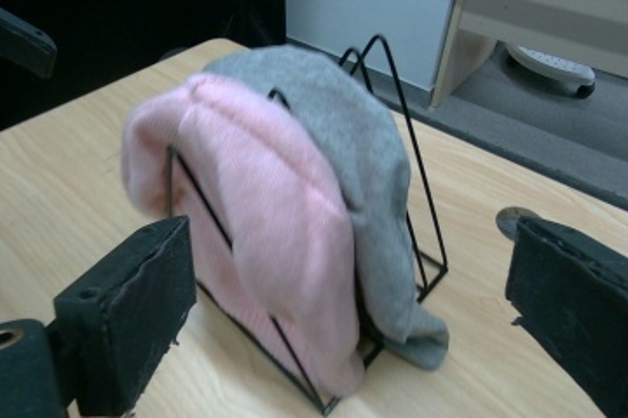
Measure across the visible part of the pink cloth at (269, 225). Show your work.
Real span ≈ 16.1 cm
Opposite edges: (159, 96), (359, 331)
Span in pixels = √((359 − 159)² + (331 − 96)²) = 309 px
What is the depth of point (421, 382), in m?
0.270
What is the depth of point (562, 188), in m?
0.399
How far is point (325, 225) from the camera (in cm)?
17.5
